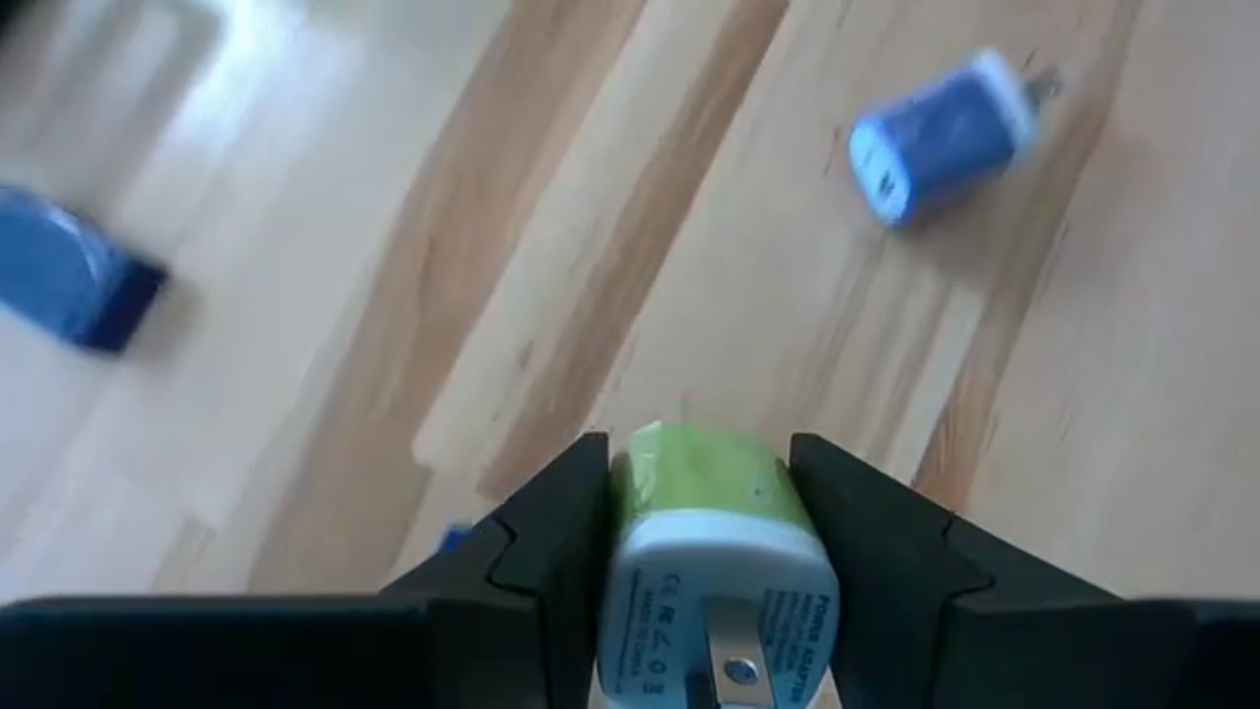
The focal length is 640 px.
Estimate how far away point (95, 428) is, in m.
0.204
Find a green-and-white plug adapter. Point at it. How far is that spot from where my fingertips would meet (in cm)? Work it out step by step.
Where the fingertips would meet: pixel (693, 470), depth: about 11.0 cm
Green-and-white plug adapter: pixel (713, 542), depth: about 7.4 cm
Ahead = object depth - fingertip depth = 7.4 - 11.0 = -3.6 cm
Right of the fingertips: about -0.1 cm
Down from the fingertips: about 0.2 cm
Straight-line distance = sqrt(ahead^2 + right^2 + down^2) = sqrt((-3.6)^2 + (-0.1)^2 + 0.2^2) = 3.6 cm
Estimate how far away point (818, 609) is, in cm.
7.6
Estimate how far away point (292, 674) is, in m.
0.037
